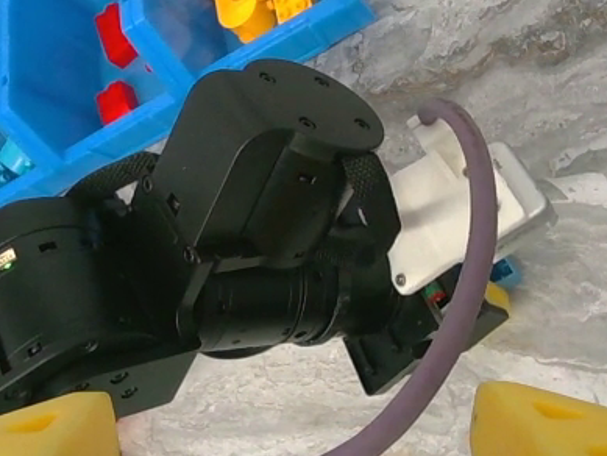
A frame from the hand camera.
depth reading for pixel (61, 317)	19.0 cm
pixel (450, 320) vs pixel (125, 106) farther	Pixel (125, 106)
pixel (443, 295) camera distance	29.0 cm
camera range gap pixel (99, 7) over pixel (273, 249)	40.6 cm
